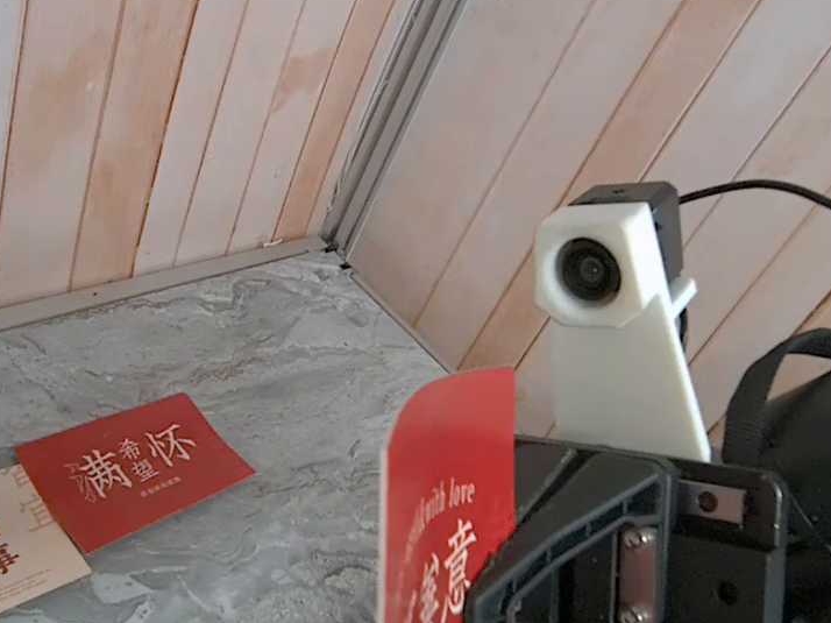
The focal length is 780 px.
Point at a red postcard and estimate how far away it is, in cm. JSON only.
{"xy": [134, 466], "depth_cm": 53.7}
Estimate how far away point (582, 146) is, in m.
0.740
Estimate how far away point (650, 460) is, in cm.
22.4
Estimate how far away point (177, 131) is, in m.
0.653
